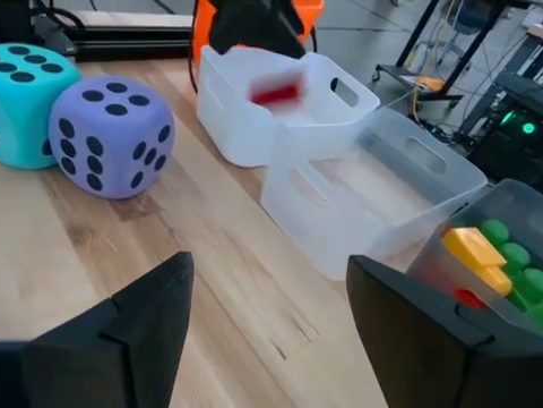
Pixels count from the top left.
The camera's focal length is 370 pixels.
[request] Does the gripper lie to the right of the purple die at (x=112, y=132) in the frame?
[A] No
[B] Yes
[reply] [B]
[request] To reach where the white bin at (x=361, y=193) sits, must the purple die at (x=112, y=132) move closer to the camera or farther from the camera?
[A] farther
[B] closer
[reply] [A]
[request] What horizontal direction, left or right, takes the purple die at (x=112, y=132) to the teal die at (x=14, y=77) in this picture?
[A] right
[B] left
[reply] [B]
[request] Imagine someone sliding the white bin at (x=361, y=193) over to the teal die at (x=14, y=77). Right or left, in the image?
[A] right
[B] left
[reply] [B]
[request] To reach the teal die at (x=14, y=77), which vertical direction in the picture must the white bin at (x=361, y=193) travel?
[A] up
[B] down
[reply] [A]
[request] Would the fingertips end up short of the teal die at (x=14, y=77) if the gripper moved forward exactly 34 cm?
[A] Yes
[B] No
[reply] [B]
